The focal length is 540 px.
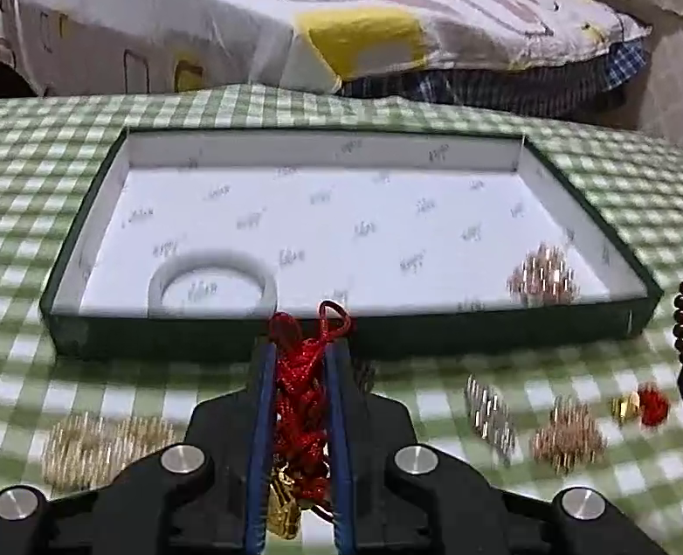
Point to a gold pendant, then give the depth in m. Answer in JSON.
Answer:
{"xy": [299, 420], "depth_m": 0.116}

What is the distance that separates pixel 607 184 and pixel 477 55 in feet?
1.541

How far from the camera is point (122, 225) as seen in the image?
0.333m

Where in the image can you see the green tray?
(347, 337)

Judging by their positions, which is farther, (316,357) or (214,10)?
(214,10)

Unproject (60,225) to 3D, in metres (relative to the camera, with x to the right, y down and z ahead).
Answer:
(-0.189, -0.032, 0.328)

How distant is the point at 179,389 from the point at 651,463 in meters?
0.230

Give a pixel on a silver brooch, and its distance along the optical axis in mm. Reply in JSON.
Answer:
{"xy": [491, 416], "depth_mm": 241}

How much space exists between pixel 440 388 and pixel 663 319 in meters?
0.174

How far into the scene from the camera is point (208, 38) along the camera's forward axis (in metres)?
0.680

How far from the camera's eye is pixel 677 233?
401 mm

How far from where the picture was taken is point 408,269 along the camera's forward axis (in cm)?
32.6

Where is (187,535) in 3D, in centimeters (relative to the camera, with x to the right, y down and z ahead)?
(-2.1, 3.7, 6.9)

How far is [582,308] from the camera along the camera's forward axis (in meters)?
0.264

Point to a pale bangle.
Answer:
(213, 282)

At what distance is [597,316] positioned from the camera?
0.271 m

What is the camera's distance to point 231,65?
66.6 centimetres

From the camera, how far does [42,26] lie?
116.2 centimetres

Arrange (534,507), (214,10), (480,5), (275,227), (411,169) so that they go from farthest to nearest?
(480,5) → (214,10) → (411,169) → (275,227) → (534,507)

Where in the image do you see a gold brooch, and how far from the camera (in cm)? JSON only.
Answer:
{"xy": [565, 433], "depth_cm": 23.1}

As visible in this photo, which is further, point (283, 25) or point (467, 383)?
point (283, 25)

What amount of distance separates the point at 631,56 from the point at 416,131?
1.308 metres
